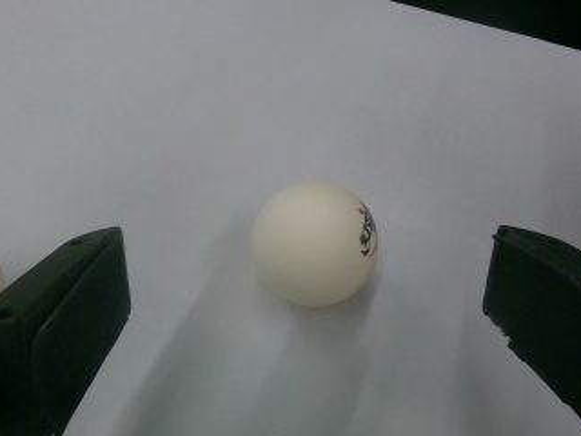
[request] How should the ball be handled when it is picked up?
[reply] It should be grasped gently from both sides so that it is neither crushed nor sent rolling away.
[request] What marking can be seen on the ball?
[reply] The ball bears a dark printed marking near its right edge.
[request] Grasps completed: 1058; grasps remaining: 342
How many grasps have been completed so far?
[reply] A total of 1058 grasps have been completed.
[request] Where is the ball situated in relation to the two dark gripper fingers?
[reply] Between them
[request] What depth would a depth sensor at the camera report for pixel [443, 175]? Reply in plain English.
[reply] The distance from the camera to pixel [443, 175] is 188 millimetres.
